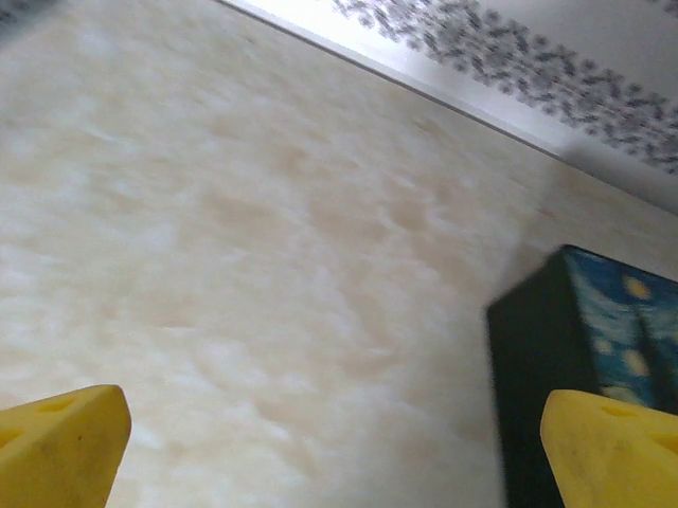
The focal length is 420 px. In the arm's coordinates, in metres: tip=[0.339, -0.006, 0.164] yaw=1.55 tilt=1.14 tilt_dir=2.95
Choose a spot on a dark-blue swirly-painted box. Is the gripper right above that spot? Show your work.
Dark-blue swirly-painted box: at (589, 325)
Spot straight below the gripper: (226, 496)
Error right in the image ≈ 0.179 m
Error up in the image ≈ 0.086 m
Image right, in the arm's axes = (cos(yaw), sin(yaw)) = (cos(1.55), sin(1.55)) = (0.021, 1.000)
Image up, in the arm's axes = (-sin(yaw), cos(yaw)) = (-1.000, 0.021)
Move = error right × image right + error up × image up = 0.179 × (0.021, 1.000) + 0.086 × (-1.000, 0.021) = (-0.082, 0.181) m
Target = tip + move = (0.339, -0.006) + (-0.082, 0.181) = (0.257, 0.175) m
Length of the move = √((-0.082)² + 0.181²) = 0.199 m
Lined up (within 0.02 m)? 0.199 ≥ 0.02, so no
